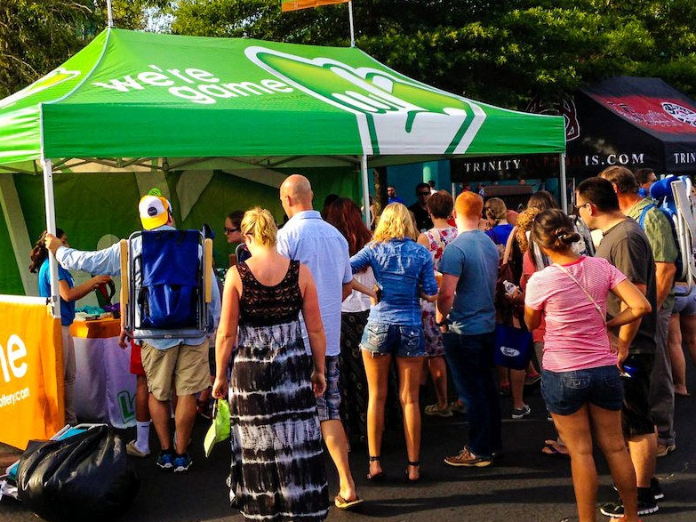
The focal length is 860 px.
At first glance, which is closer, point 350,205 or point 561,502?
point 561,502

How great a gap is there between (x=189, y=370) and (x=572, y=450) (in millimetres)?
2445

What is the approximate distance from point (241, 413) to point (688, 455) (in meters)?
3.05

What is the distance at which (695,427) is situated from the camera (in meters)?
6.17

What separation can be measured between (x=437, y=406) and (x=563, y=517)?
2.30 m

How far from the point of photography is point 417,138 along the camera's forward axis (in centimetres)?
826

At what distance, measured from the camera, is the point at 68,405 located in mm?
6266

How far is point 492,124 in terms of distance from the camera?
8.86 meters

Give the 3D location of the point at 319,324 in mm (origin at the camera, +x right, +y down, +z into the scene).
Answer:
(-139, 304, 4140)

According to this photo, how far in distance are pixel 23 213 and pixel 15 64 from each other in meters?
4.78

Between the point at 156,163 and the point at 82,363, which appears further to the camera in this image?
the point at 156,163

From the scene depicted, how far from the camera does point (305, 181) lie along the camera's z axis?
4.76 meters

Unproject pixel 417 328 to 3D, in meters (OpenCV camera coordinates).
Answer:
(0.40, 0.39, 5.04)

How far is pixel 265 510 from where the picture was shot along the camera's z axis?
4.04m

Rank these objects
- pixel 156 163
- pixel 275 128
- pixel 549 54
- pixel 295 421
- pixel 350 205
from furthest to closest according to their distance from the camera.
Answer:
pixel 549 54, pixel 156 163, pixel 275 128, pixel 350 205, pixel 295 421

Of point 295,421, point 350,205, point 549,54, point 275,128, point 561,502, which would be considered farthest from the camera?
point 549,54

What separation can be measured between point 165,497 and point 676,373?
417 centimetres

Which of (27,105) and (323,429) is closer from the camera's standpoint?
(323,429)

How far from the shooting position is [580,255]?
4.08m

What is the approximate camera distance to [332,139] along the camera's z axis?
24.7 ft

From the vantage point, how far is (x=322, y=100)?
8.00 metres

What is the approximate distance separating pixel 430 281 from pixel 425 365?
1995 mm

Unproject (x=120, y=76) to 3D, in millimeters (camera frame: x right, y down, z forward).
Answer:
(-2004, -1628, 7364)
